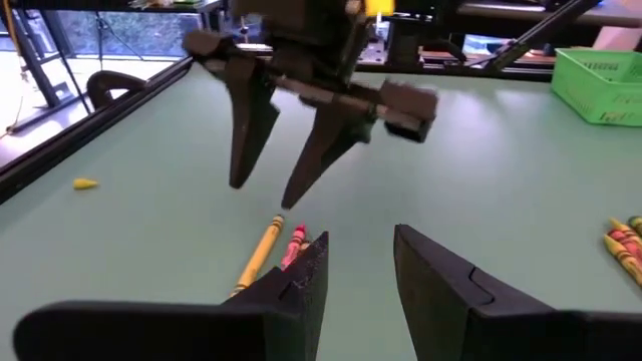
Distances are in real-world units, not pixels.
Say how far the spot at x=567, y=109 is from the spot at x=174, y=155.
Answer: Around 0.504 m, point to point.
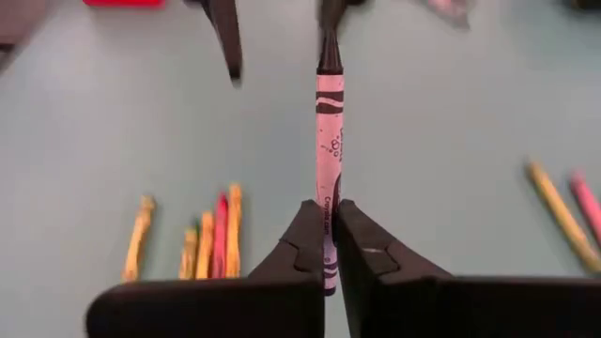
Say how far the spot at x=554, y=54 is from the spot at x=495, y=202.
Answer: Around 0.215 m, point to point.
